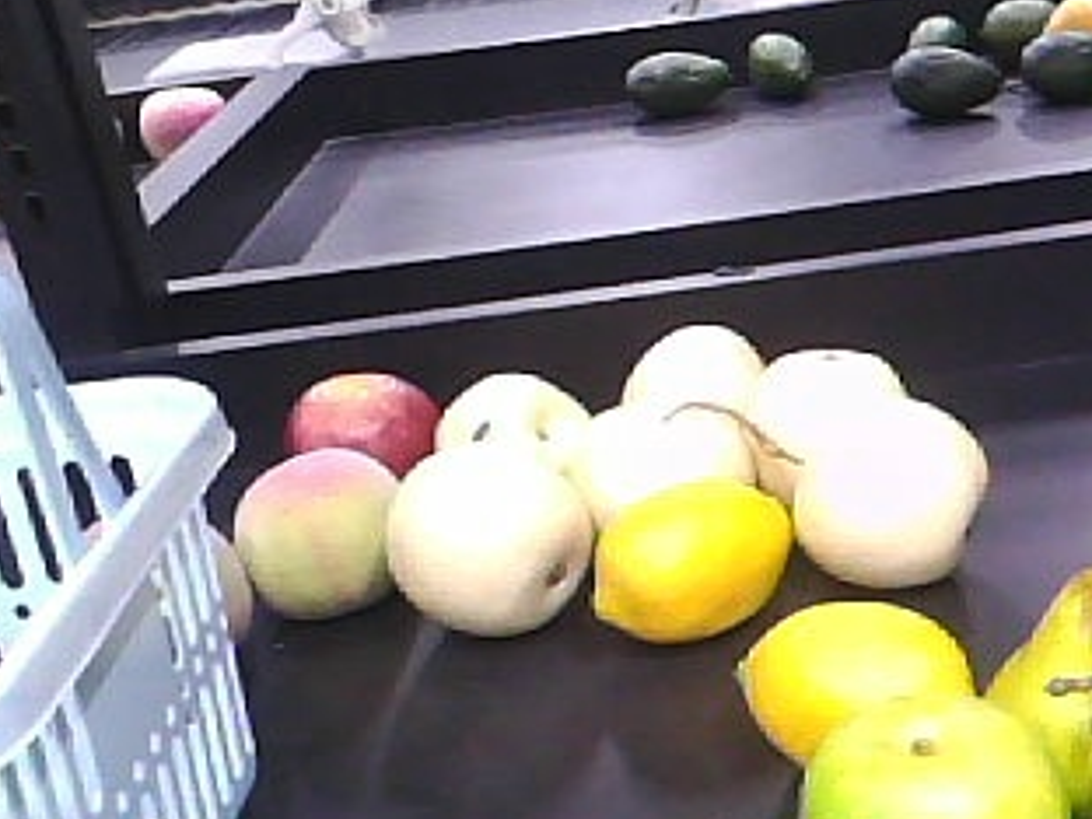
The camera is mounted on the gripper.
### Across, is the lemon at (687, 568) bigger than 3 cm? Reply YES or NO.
YES.

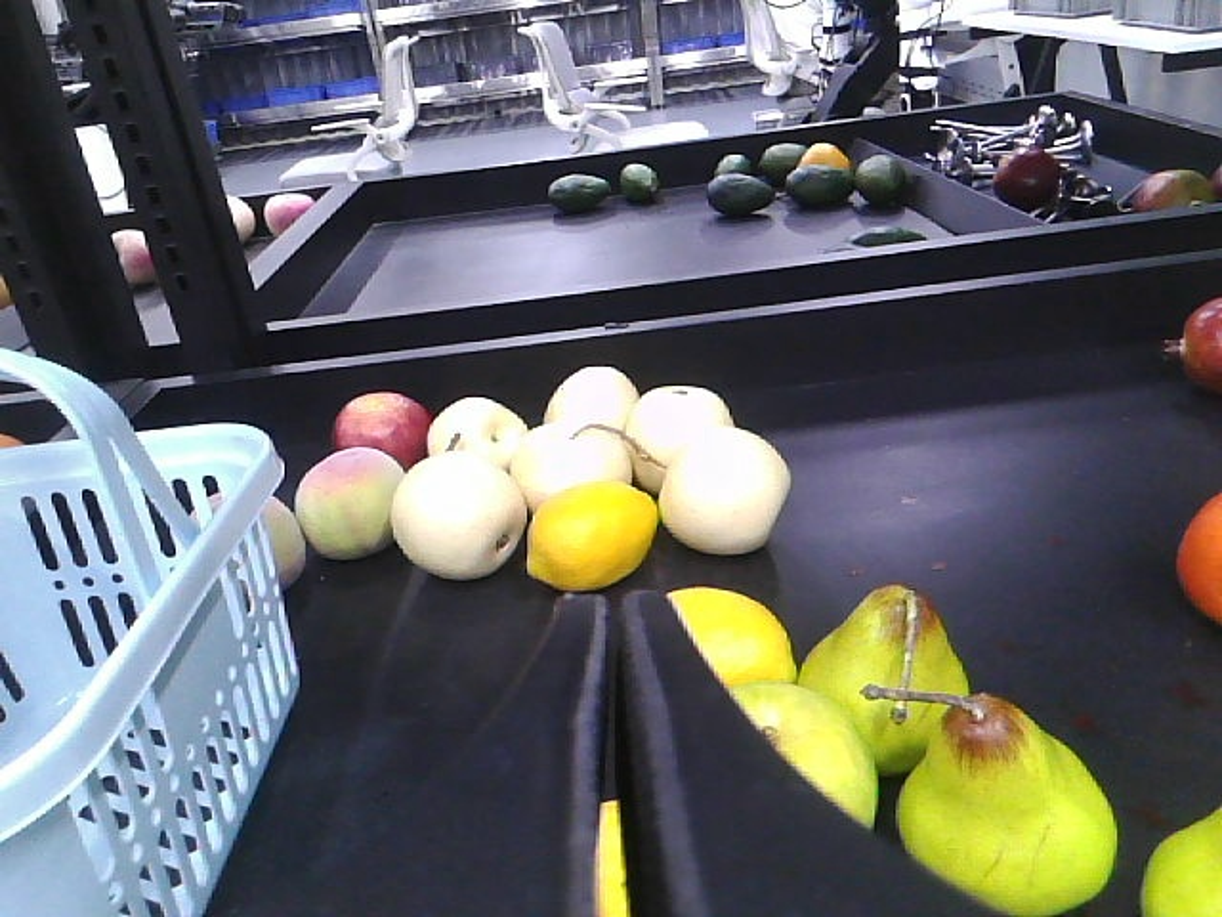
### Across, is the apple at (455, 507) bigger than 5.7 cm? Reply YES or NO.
YES.

